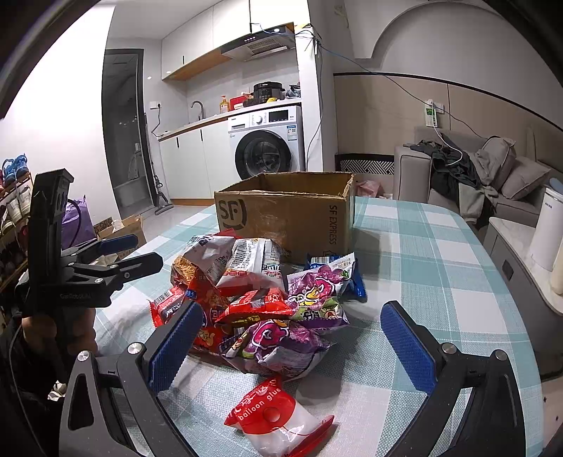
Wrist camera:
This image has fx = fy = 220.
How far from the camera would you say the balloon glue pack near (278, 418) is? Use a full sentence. In camera coordinates, the balloon glue pack near (278, 418) has a depth of 0.108 m.
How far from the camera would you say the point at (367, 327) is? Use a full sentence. In camera coordinates, the point at (367, 327) has a depth of 0.200 m.
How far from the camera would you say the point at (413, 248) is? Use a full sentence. In camera coordinates, the point at (413, 248) has a depth of 0.322 m.
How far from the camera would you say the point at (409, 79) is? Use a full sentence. In camera coordinates, the point at (409, 79) has a depth of 1.230 m.
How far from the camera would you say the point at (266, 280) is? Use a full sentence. In camera coordinates, the point at (266, 280) has a depth of 0.237 m.
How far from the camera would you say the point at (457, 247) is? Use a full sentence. In camera coordinates, the point at (457, 247) has a depth of 0.307 m.
